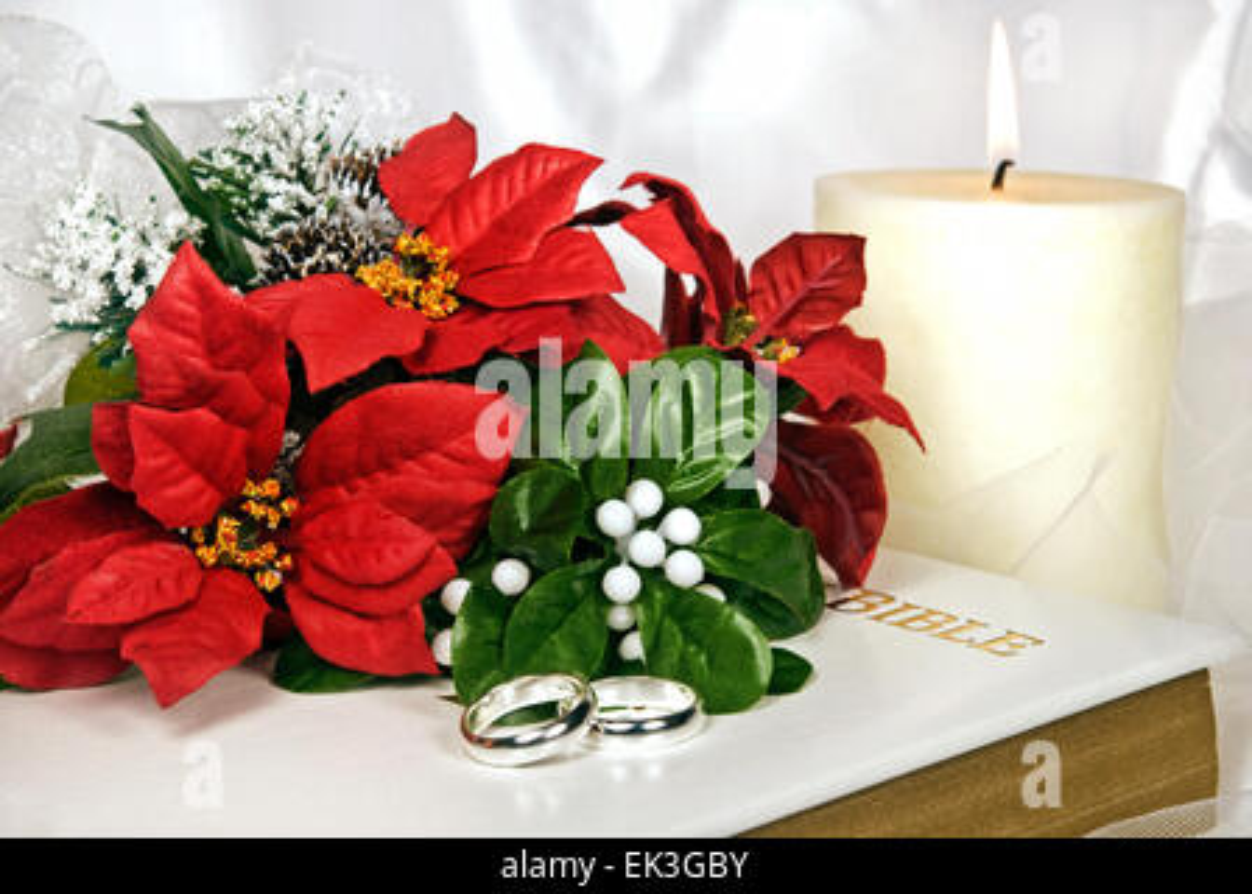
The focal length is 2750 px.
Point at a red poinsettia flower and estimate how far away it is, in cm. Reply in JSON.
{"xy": [795, 350], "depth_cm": 49.2}
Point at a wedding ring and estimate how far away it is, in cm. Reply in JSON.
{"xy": [529, 736], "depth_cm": 41.8}
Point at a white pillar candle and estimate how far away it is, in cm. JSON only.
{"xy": [1024, 367], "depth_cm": 53.0}
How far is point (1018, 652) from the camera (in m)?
0.47
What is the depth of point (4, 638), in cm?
44.9
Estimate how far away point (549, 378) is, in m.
0.46
